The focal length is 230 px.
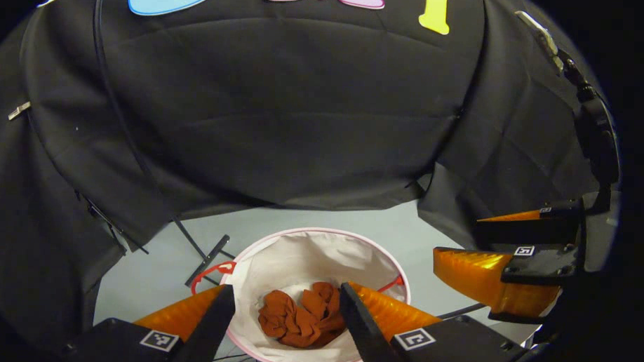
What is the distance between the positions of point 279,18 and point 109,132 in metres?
0.667

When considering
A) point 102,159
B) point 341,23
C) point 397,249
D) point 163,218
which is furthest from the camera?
point 397,249

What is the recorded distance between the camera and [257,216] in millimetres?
1070

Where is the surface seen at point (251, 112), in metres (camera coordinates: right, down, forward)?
(-0.194, -0.223, 0.587)

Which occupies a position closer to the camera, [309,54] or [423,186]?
[309,54]

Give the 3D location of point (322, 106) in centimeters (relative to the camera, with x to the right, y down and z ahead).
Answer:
(0.7, -25.3, 63.8)

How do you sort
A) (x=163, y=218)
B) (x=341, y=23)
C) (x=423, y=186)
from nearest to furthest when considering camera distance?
1. (x=341, y=23)
2. (x=163, y=218)
3. (x=423, y=186)

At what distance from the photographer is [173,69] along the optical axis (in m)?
0.416

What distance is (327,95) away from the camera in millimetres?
616

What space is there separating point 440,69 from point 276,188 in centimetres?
82.0

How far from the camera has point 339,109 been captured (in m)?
0.665

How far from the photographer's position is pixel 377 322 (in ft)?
0.307

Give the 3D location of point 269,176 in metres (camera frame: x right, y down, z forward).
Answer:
(-0.189, -0.019, 0.786)

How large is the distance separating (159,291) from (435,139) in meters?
1.484

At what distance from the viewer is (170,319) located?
2.96 inches

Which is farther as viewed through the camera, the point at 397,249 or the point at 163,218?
the point at 397,249

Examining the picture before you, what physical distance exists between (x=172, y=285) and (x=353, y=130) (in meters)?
1.070

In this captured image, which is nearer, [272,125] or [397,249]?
[272,125]

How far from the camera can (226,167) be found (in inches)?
27.69

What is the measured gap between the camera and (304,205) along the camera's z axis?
1038 mm

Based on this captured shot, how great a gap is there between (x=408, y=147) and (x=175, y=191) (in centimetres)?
96.0

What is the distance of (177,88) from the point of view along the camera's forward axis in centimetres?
45.6

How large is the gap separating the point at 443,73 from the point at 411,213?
862 mm
